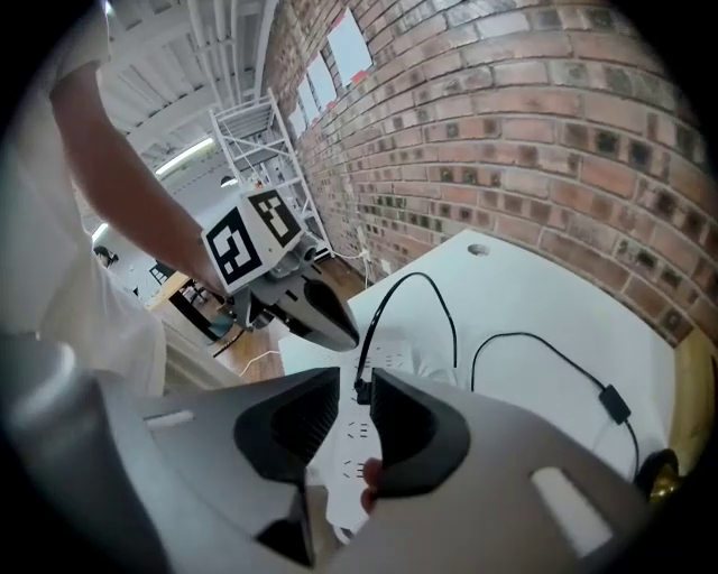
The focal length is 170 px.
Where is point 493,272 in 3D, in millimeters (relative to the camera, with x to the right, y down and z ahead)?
(289, -25, 306)

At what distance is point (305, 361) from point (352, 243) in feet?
3.995

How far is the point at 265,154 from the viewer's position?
57.39 inches

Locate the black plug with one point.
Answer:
(362, 390)

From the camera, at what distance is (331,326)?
176mm

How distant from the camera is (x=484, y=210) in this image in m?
0.379

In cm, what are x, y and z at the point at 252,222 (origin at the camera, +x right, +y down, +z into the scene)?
(-7.7, -4.6, 10.9)

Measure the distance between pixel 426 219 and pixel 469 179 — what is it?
226 millimetres

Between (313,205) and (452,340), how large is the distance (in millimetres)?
1857

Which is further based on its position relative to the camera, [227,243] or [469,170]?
[469,170]

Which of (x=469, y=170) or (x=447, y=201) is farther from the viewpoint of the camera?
(x=447, y=201)

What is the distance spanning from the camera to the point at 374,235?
1.003 m

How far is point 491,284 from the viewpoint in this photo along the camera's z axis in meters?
0.286

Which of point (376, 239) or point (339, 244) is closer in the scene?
point (376, 239)

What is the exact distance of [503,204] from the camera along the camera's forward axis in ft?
1.067

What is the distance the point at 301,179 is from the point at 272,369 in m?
1.766

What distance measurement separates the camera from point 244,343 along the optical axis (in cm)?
142.2

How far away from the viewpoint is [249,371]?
116.8 centimetres
